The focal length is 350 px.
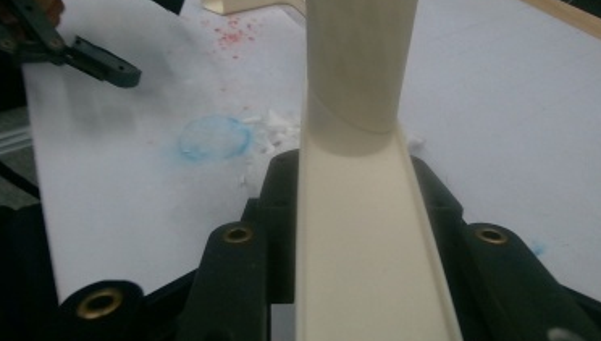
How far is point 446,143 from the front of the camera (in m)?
0.243

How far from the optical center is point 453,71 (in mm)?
299

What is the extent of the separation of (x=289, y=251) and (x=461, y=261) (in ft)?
0.118

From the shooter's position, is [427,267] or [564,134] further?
[564,134]

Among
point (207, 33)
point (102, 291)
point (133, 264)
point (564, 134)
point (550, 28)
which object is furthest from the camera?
point (550, 28)

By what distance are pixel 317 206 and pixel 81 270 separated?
15.7 centimetres

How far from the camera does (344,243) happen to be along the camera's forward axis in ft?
0.247

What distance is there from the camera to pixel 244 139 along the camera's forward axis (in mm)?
242

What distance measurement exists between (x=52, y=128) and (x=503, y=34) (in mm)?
402

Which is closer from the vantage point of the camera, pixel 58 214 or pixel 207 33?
pixel 58 214

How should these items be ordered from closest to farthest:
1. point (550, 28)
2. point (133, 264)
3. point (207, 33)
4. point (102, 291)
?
1. point (102, 291)
2. point (133, 264)
3. point (207, 33)
4. point (550, 28)

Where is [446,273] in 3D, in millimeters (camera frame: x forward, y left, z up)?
(72, -31, -22)

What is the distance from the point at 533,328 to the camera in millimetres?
49

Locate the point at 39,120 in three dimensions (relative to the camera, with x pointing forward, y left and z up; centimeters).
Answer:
(25.2, 18.2, 3.5)

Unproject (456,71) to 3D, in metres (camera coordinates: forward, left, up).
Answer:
(0.299, -0.136, 0.086)

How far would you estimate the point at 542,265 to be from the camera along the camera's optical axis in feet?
0.201

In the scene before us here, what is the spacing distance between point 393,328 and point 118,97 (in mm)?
270

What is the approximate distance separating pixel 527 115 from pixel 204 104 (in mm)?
248

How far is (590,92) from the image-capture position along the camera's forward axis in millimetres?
283

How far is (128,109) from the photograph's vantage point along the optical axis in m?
0.261

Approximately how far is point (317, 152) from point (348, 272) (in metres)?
0.034

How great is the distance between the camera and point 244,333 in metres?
0.050

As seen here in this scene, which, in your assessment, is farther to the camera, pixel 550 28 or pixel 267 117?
pixel 550 28
